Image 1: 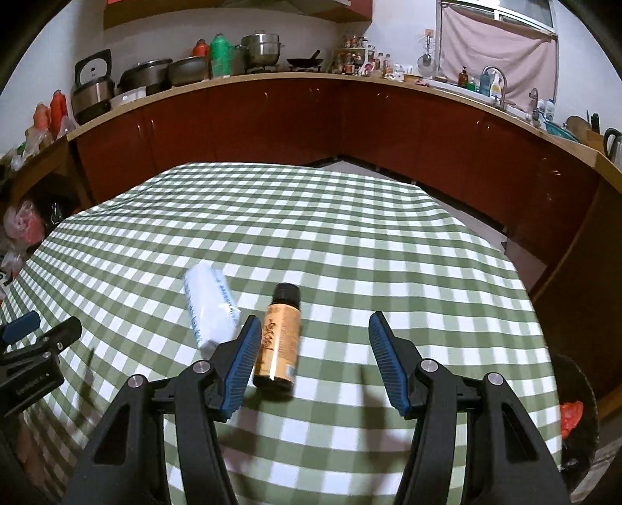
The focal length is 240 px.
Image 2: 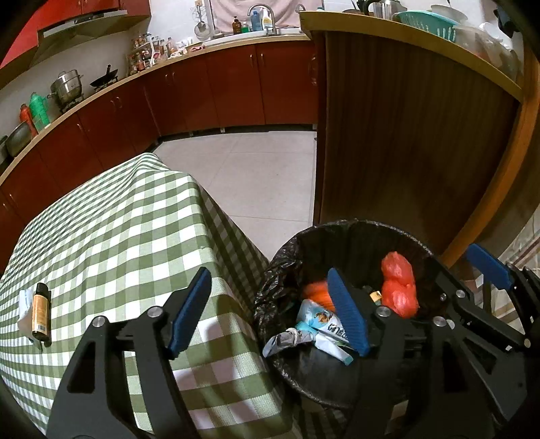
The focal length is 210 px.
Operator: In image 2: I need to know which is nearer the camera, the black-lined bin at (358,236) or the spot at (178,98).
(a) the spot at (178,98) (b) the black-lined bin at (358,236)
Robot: (b)
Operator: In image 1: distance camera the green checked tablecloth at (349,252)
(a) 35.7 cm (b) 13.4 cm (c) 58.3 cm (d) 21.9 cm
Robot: (d)
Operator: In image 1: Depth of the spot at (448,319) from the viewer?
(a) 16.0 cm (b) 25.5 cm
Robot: (a)
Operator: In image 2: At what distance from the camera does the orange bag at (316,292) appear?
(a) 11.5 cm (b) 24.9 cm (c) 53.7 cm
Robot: (b)
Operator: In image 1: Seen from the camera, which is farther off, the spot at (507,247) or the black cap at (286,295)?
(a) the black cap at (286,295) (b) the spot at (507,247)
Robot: (b)
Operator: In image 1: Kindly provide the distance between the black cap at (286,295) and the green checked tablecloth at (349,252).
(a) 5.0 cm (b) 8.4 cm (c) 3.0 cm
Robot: (b)
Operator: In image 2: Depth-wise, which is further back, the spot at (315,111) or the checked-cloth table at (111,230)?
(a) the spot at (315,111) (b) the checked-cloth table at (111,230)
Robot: (a)
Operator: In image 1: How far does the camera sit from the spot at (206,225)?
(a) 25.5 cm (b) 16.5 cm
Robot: (a)
